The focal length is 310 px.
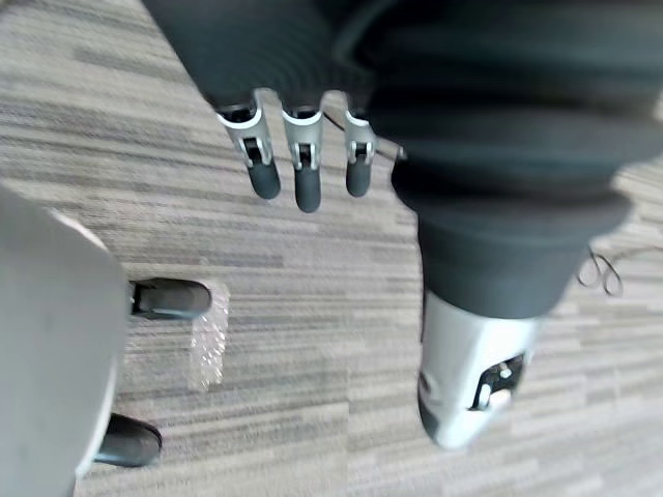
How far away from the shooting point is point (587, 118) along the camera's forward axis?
0.149ft

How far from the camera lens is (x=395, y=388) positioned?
716 mm

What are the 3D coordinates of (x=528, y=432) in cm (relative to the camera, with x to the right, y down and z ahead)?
(53.6, 50.3, 89.4)

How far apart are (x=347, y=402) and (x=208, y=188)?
1.680 feet

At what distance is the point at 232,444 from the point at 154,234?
15.73 inches

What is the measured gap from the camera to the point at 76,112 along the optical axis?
0.512 metres

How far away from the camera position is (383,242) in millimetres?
735

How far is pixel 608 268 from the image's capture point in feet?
3.807

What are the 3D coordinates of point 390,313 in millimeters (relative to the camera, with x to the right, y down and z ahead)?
(115, 133, 726)

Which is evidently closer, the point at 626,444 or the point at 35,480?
the point at 35,480

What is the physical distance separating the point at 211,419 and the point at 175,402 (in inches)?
2.78

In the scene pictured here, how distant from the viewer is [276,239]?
62.8cm

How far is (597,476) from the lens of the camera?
1.021m

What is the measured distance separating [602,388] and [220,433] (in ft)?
4.055

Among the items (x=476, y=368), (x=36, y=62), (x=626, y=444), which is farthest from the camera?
(x=626, y=444)

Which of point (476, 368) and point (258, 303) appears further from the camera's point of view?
point (258, 303)

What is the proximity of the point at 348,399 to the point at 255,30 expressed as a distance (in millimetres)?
699

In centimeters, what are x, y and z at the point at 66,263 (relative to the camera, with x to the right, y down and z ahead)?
(-11.8, 0.3, 13.5)

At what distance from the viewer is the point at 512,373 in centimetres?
6.9

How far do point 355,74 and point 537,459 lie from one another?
46.52 inches

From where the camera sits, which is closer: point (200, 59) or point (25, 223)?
point (200, 59)

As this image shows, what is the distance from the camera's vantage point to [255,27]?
61mm

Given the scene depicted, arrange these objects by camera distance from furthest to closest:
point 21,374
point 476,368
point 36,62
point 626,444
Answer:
point 626,444, point 36,62, point 21,374, point 476,368
